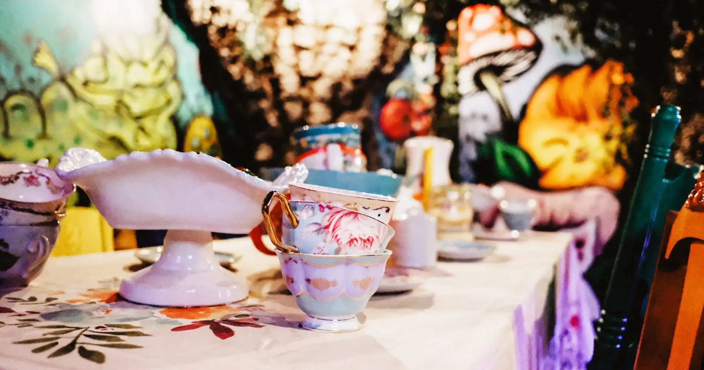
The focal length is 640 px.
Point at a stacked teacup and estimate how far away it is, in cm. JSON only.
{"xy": [331, 251], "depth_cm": 54.6}
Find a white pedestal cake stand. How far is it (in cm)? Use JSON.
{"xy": [176, 211], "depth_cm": 59.9}
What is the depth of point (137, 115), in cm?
117.7
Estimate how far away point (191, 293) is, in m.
0.618
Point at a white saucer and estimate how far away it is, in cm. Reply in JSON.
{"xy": [157, 254], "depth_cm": 85.8}
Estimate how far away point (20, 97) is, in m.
0.962
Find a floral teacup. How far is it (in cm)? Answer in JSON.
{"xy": [325, 229], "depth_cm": 54.7}
